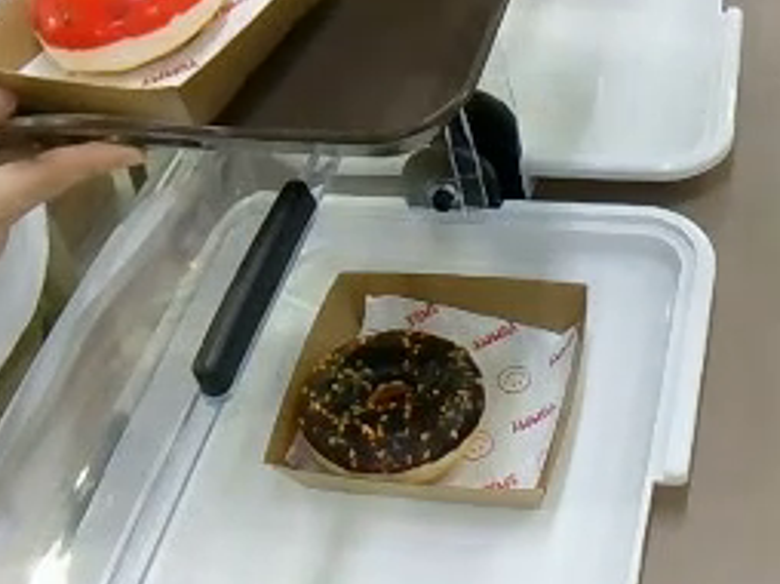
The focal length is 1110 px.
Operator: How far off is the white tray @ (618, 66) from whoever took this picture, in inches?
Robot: Roughly 29.6 in.
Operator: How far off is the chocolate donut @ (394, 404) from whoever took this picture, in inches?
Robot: Roughly 21.5 in.
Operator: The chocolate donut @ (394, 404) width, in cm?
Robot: Roughly 9.0 cm.
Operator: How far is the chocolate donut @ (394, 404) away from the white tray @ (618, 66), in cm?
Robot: Roughly 31.9 cm.
